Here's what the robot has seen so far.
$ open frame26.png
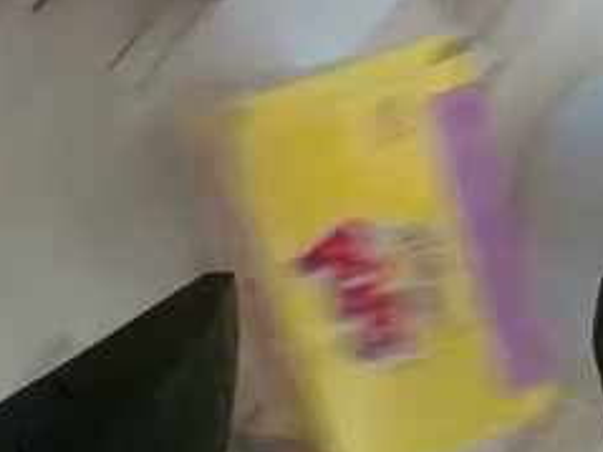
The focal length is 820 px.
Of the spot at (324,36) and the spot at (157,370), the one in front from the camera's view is the spot at (157,370).
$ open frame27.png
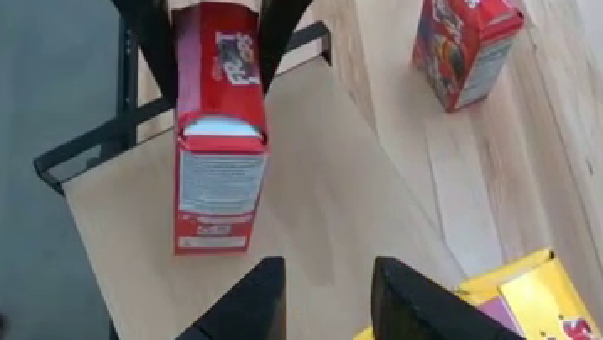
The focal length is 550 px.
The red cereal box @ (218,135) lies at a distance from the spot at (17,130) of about 157.1 centimeters.
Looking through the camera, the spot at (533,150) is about 50.1 centimeters away.
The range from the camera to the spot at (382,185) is 33.7 centimeters.
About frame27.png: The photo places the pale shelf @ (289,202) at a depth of 33.5 centimeters.
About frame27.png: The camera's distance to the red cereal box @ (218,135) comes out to 21.7 centimeters.
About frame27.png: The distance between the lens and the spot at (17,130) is 156.3 centimeters.
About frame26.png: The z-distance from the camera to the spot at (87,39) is 23.5 centimeters.
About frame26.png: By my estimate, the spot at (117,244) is 24.6 centimeters from the camera.
